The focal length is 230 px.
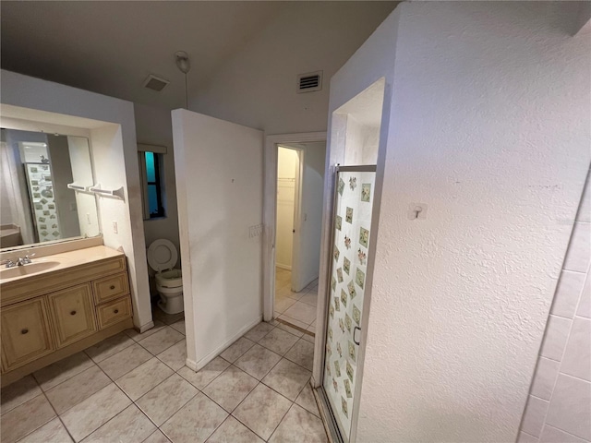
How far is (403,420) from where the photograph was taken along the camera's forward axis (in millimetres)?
962

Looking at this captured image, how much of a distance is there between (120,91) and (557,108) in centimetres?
314

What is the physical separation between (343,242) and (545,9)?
117 cm

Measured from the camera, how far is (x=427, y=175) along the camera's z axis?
788 millimetres

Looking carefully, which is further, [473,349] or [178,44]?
[178,44]

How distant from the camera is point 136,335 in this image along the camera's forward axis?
7.55 ft

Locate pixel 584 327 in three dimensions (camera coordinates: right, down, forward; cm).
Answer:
(89, 33, 70)

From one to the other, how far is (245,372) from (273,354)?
31cm

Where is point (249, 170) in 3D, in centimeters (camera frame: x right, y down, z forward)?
(-44, -49, 217)

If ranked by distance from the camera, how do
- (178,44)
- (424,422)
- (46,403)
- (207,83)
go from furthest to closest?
1. (207,83)
2. (178,44)
3. (46,403)
4. (424,422)

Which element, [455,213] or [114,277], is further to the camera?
[114,277]

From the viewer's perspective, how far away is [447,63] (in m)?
0.73

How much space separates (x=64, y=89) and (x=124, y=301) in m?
1.88

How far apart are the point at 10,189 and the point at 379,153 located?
291cm

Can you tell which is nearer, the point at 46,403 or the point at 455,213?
the point at 455,213

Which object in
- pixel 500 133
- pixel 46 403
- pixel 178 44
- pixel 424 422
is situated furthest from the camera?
pixel 178 44

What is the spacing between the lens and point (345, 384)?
1407mm

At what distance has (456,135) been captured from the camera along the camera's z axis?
745mm

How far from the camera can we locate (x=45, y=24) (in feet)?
5.14

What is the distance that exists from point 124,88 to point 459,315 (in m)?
3.18

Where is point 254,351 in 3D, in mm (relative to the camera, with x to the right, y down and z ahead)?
(-396, 1251, 2180)

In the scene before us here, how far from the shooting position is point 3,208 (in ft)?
6.15

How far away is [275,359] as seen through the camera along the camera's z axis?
2.09 metres
